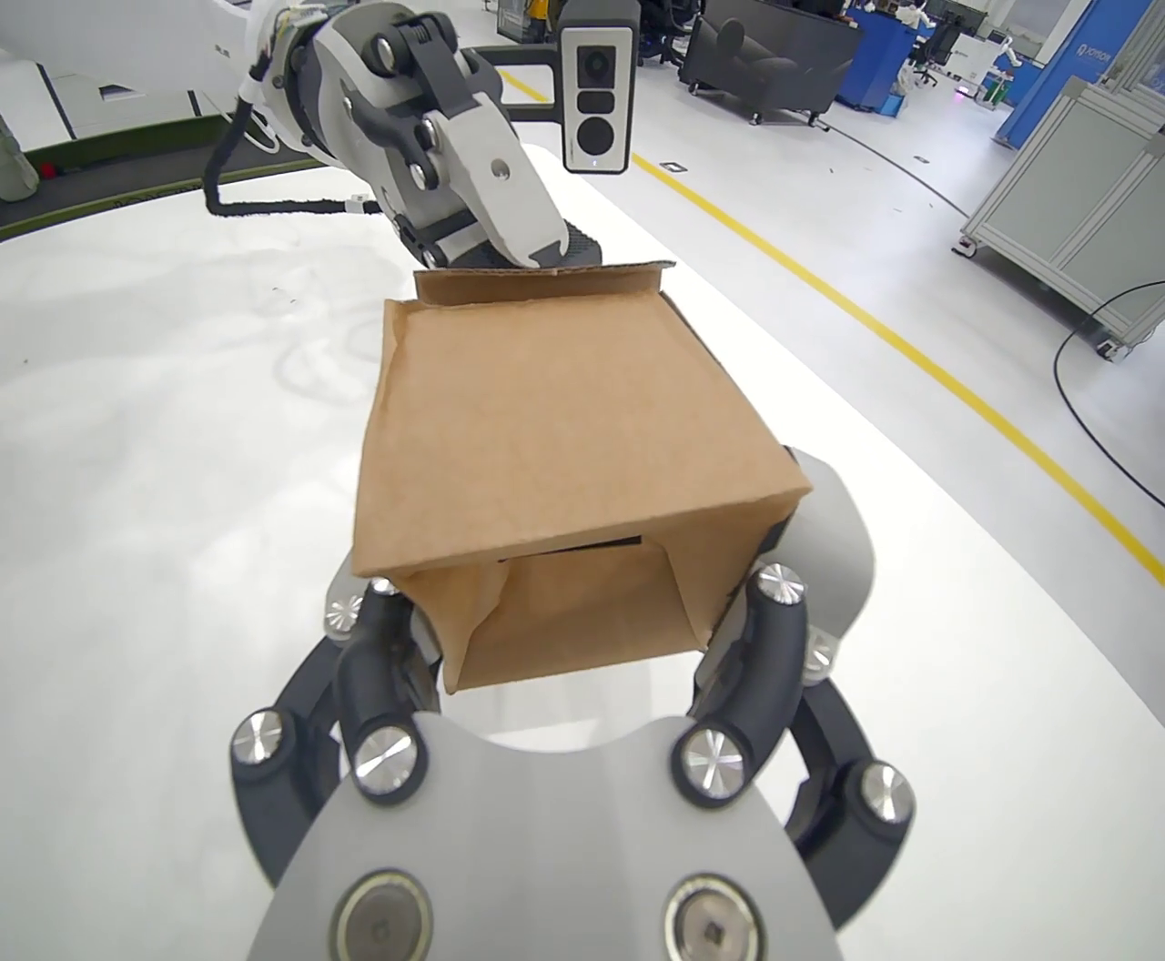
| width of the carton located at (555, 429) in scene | 9.6 centimetres. |
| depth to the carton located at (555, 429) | 10.2 centimetres. |
